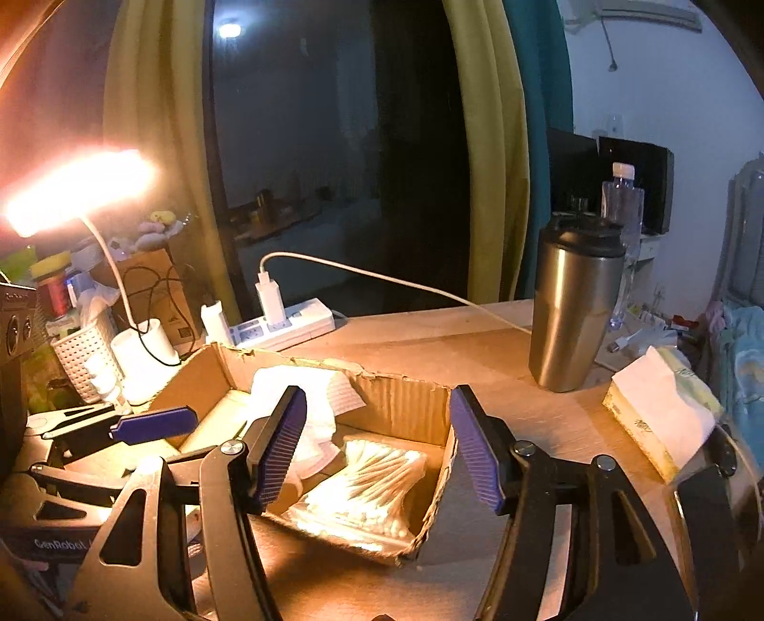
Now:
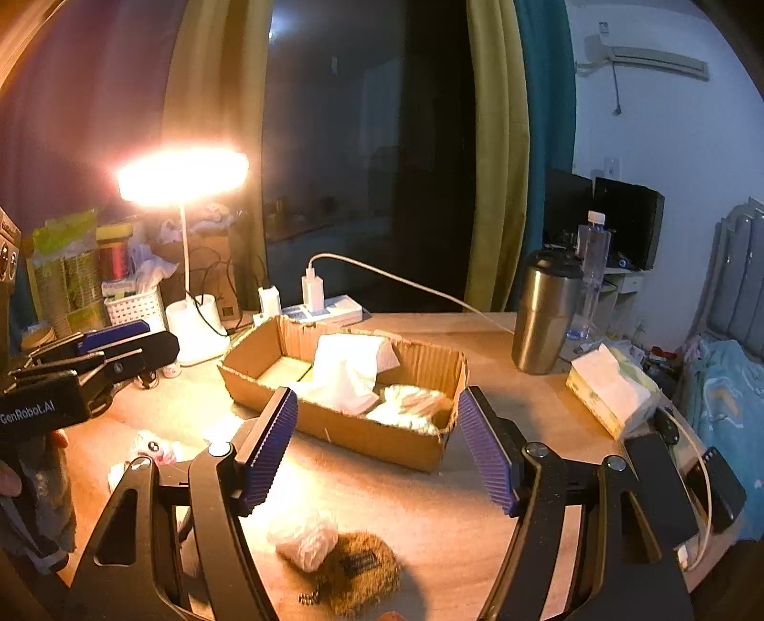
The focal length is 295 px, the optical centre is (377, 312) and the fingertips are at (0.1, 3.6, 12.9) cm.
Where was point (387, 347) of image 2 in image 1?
[343, 383]
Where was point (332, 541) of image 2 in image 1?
out of view
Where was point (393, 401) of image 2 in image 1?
[352, 466]
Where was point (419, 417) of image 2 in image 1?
[381, 504]
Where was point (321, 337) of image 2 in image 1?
[257, 373]
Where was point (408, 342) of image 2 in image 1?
[371, 376]
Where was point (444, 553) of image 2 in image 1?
out of view
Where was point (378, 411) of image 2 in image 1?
[329, 485]
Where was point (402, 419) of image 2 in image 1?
[352, 509]
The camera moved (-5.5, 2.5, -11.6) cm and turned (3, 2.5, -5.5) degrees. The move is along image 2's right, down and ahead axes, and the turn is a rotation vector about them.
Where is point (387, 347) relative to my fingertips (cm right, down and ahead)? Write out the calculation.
In image 1: (343, 383)
Lens distortion: small
With the camera's turn undone = (343, 383) rotated by (-3, -2.5, 5.5) degrees = (322, 396)
Parallax in x = 322 - 387 = -65 px
Pixels from centre = 322 - 377 = -55 px
Depth = (focal length × move right - pixels from centre × move ahead) / parallax = (295 × (-5.5) - (-55) × (-11.6)) / (-65) = (-1622.5 - 638) / (-65) = -2260.5 / (-65) = 34.8 cm
Right of the camera = (x - centre x) × depth / focal length = (387 - 377) × 34.8 / 295 = 1.2 cm
Down from the camera = (y - centre y) × depth / focal length = (347 - 312) × 34.8 / 295 = 4.1 cm
Offset = (right, down, depth) - fingertips = (1.2, 4.1, 34.8) - (0.1, 3.6, 12.9) = (1.1, 0.5, 21.9) cm
Would closing now pinch that exact spot? no
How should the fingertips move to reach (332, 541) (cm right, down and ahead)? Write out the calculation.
In image 1: out of view, so can't triangulate
Estimated depth ≈ 14.8 cm
Right of the camera ≈ -3.0 cm
Down from the camera ≈ 15.0 cm
Offset = (right, down, depth) - fingertips = (-3.0, 15.0, 14.8) - (0.1, 3.6, 12.9) = (-3.1, 11.4, 1.9) cm
Would closing now pinch that exact spot? no
